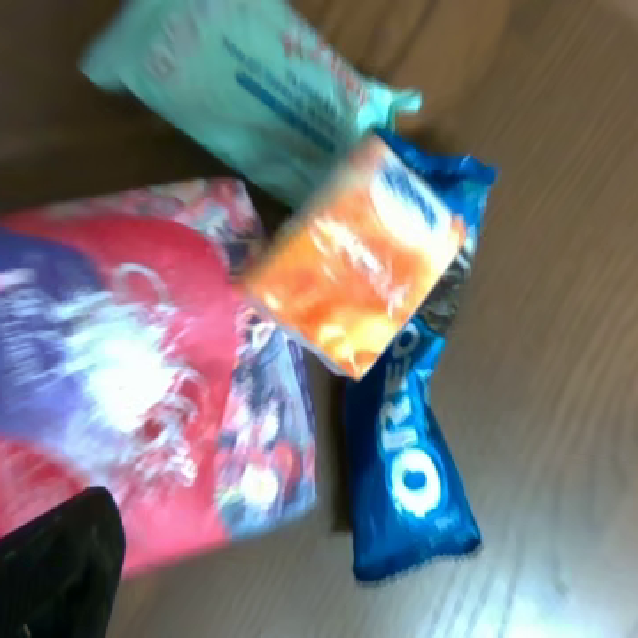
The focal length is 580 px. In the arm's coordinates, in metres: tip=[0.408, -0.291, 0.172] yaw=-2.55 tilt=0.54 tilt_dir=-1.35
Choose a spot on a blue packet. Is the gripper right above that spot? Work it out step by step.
Blue packet: pixel (412, 514)
Where the gripper would land: (316, 415)
Offset right in the picture ≈ 0.040 m
Offset up in the picture ≈ -0.040 m
Picture right, in the arm's axes = (cos(yaw), sin(yaw)) = (cos(-2.55), sin(-2.55)) = (-0.830, -0.558)
Picture up, in the arm's axes = (-sin(yaw), cos(yaw)) = (0.558, -0.830)
Move = offset right × picture right + offset up × picture up = 0.040 × (-0.830, -0.558) + (-0.040) × (0.558, -0.830) = (-0.056, 0.011) m
Target = tip + move = (0.408, -0.291) + (-0.056, 0.011) = (0.352, -0.280) m
Length of the move = √((-0.056)² + 0.011²) = 0.057 m
Lined up (within 0.02 m)? 0.057 ≥ 0.02, so no
